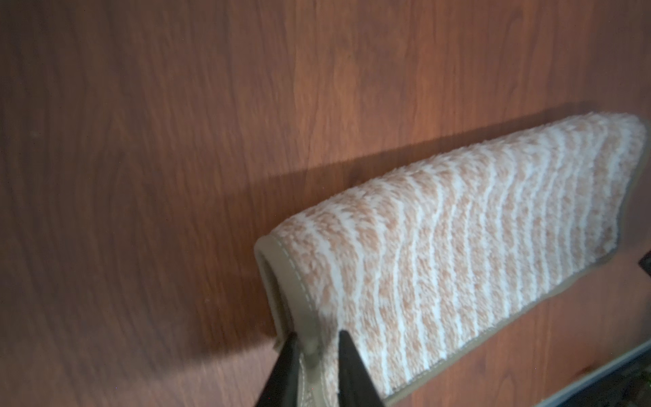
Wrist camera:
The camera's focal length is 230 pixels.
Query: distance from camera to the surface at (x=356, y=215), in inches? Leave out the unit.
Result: 3.8
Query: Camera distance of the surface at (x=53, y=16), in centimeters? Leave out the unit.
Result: 7.5
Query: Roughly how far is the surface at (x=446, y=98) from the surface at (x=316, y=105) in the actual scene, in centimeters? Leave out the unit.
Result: 7.6
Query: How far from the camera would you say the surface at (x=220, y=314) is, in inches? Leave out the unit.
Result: 4.1
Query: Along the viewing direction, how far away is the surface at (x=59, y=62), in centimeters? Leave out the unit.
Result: 7.7
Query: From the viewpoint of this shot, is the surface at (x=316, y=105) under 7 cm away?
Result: no
